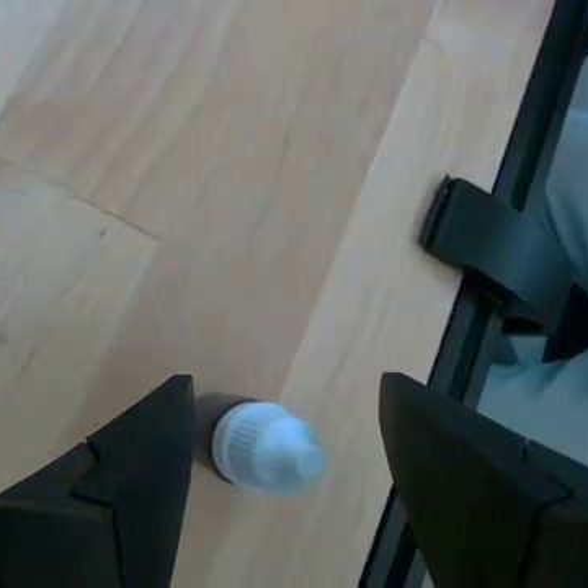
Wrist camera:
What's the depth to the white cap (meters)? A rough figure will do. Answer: 0.11 m
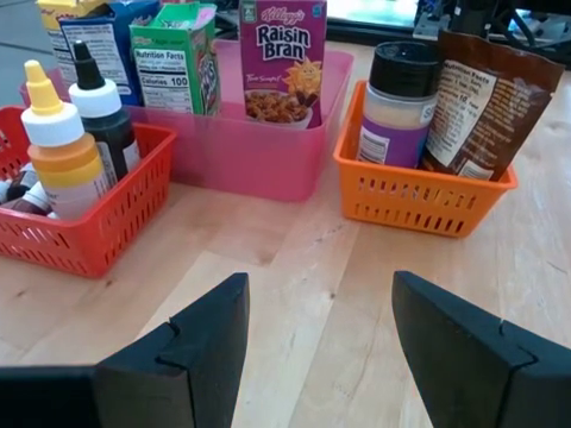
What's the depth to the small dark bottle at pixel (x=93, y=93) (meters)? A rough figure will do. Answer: 0.23 m
